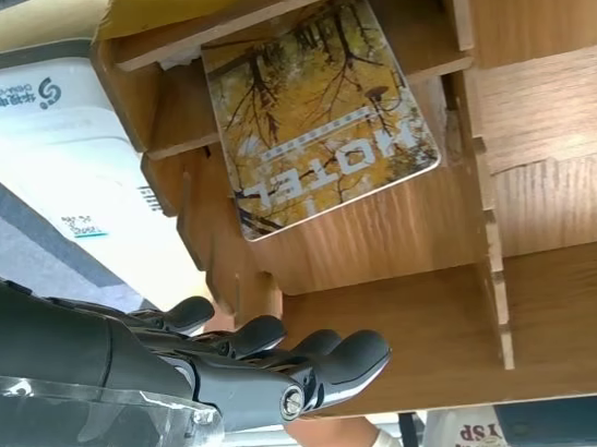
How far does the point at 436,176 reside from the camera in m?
0.203

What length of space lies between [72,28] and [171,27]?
0.086m

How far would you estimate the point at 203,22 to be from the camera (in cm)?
13.6

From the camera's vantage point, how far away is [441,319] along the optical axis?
226 mm

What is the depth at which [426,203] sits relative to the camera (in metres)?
0.212

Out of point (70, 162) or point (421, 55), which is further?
point (70, 162)

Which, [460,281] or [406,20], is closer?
[406,20]

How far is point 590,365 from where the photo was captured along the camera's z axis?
196mm

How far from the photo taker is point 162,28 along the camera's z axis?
13.9 centimetres

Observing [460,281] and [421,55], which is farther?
[460,281]

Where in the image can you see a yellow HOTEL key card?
[317, 113]

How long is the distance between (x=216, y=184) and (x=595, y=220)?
166 mm

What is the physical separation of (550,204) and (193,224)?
0.151 m

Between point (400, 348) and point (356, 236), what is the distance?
2.23 inches

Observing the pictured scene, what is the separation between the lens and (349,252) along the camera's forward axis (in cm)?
23.4

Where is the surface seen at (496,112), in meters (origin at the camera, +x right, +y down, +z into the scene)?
(0.071, -0.040, 0.175)

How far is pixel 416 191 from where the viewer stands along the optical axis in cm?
20.9

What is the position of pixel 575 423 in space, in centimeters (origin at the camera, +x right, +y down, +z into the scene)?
(23.6, 17.1, 41.7)
